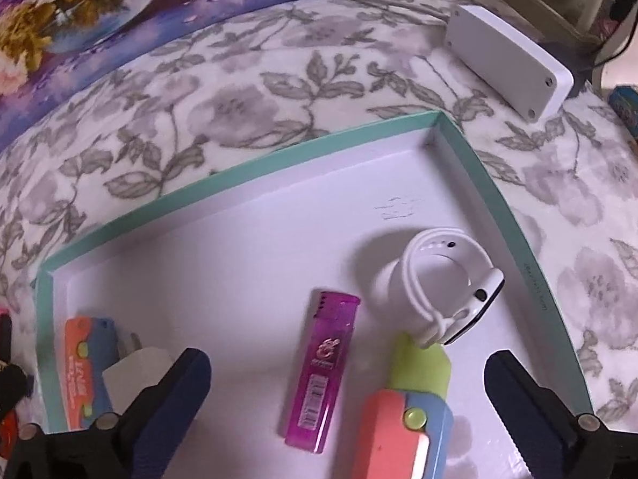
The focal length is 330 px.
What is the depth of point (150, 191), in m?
0.206
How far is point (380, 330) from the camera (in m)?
0.164
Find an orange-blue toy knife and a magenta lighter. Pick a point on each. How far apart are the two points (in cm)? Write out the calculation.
Orange-blue toy knife: pixel (86, 368), depth ≈ 14.0 cm
Magenta lighter: pixel (320, 373), depth ≈ 14.7 cm
Offset across the image ≈ 13.9 cm
Depth offset = 14.7 − 14.0 = 0.7 cm
Distance = √(offset across the image² + depth offset²) = √(13.9² + 0.7²) = 13.9 cm
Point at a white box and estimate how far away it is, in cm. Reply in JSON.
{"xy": [508, 60], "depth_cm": 19.6}
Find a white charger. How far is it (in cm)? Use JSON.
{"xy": [135, 373], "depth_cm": 13.4}
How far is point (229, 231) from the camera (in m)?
0.188
